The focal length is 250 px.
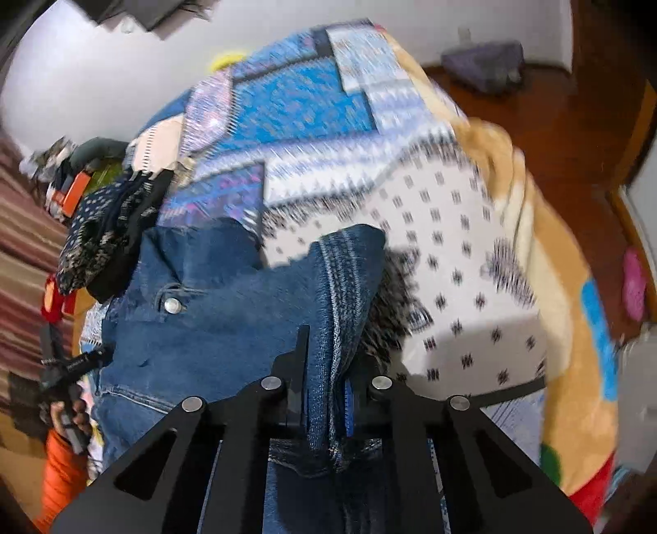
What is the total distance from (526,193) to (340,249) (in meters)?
0.18

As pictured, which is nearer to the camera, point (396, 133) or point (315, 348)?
point (315, 348)

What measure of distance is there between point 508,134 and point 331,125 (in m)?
0.95

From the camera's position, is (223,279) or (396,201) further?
(223,279)

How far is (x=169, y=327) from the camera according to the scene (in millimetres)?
229

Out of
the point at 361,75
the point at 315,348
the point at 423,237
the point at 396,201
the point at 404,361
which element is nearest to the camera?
the point at 315,348

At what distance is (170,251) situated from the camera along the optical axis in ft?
0.89

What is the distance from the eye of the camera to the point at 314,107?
35.3 cm

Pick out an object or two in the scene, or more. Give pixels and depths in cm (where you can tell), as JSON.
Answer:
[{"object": "jacket", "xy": [230, 329], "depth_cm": 18.5}, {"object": "wooden floor", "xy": [554, 123]}, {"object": "metal button", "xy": [171, 305], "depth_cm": 23.9}, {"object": "bedspread", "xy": [472, 247], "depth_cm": 13.4}]

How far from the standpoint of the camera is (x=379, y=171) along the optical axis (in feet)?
0.80

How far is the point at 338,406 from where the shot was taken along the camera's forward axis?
81 millimetres

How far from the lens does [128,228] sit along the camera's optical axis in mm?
320

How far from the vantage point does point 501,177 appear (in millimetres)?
166

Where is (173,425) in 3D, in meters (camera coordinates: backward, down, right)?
(-0.054, 0.044, -0.042)

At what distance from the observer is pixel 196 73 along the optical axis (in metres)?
0.91

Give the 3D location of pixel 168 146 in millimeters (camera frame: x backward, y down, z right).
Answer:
(-479, -304, -370)

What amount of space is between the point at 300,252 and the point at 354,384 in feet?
0.57

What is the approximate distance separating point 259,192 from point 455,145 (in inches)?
8.58
